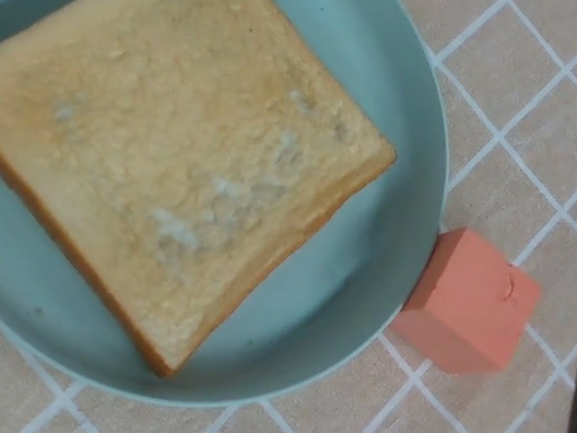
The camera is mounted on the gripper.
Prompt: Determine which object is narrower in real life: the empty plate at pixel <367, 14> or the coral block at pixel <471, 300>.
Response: the coral block

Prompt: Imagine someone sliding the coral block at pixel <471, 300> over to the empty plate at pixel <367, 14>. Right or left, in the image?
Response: left

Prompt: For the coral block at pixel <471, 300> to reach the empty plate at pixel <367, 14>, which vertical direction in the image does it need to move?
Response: up

